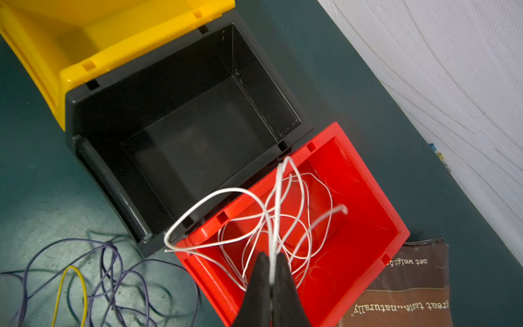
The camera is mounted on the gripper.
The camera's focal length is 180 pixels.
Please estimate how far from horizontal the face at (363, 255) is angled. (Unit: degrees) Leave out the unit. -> 86
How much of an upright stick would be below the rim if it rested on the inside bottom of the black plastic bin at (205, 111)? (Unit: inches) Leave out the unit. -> 3
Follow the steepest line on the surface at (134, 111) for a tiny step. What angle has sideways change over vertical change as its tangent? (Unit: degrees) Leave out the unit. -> 1
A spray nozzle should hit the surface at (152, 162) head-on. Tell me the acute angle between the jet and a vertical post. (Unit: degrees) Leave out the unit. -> 3
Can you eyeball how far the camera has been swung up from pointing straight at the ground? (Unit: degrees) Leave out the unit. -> 14
